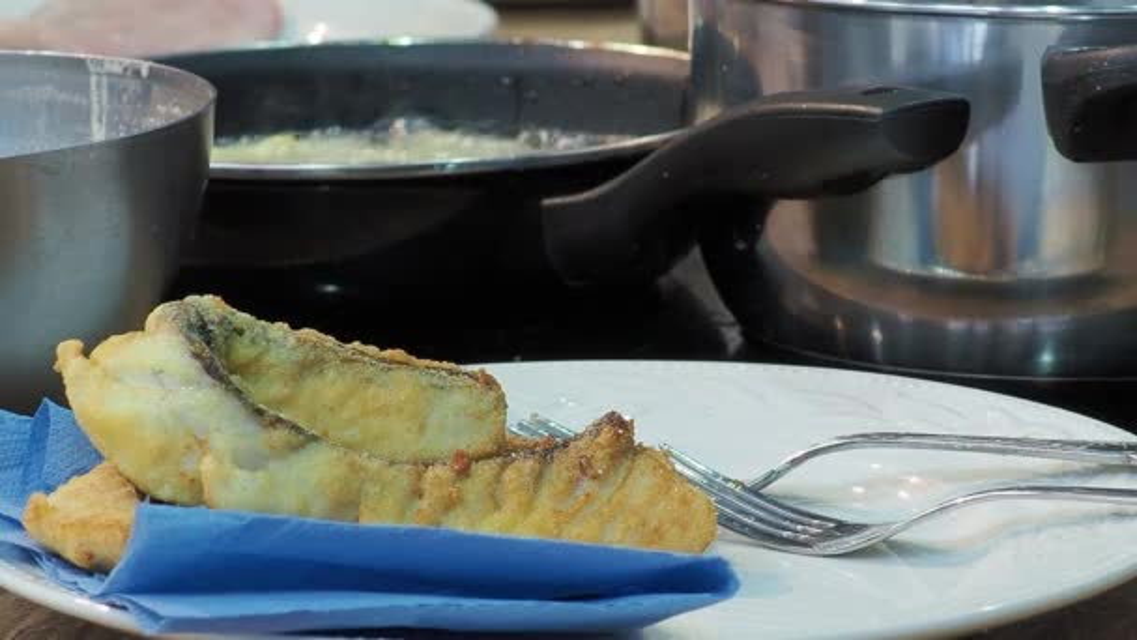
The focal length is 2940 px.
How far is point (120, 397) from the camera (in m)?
0.879
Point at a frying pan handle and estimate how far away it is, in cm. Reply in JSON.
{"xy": [748, 169], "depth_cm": 113.1}
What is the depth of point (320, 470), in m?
0.866
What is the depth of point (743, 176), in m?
1.137
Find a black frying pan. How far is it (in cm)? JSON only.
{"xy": [518, 193], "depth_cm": 123.9}
